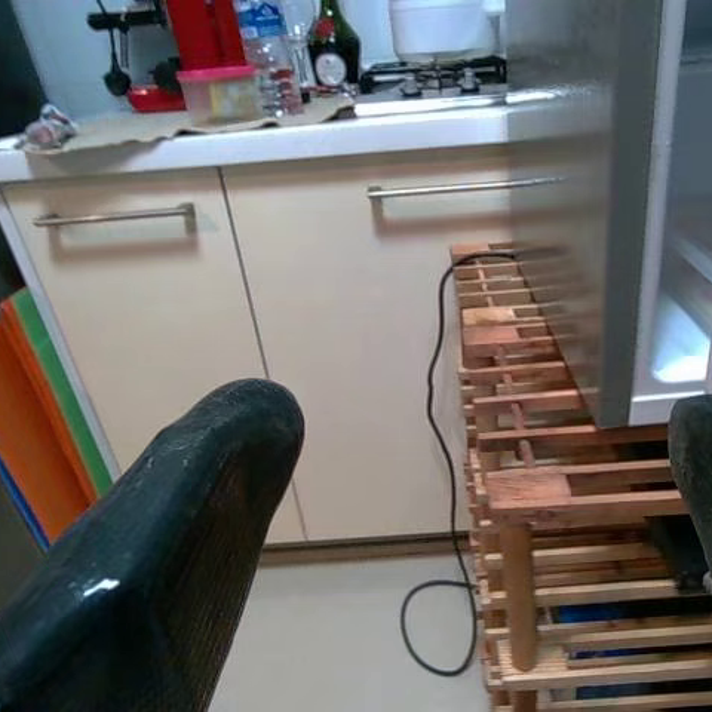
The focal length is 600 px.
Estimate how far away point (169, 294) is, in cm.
84.4
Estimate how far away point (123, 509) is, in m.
0.062
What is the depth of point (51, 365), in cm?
88.8
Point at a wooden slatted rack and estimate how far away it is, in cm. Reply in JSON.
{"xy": [565, 490], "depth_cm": 38.8}
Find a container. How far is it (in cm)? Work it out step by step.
Pixel: (223, 95)
Opposite edges: (185, 99), (257, 90)
Span in the image = sqrt((257 - 185)^2 + (99 - 90)^2) = 73 px
True span ≈ 9.4 cm
Depth = focal length * true span / span in the image = 600 * 9.4 / 73 = 77.3 cm
